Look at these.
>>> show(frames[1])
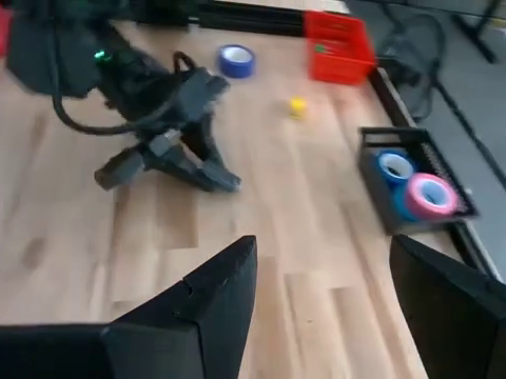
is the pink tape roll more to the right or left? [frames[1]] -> Right
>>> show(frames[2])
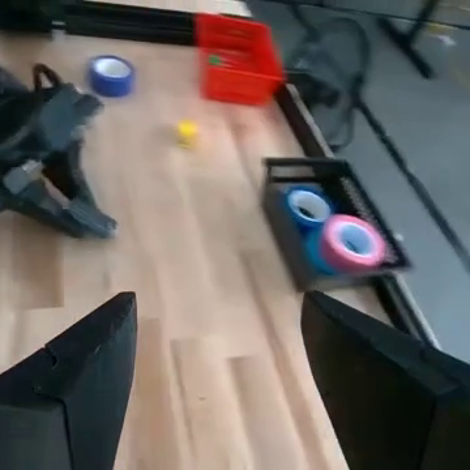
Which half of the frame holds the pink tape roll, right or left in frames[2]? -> Right
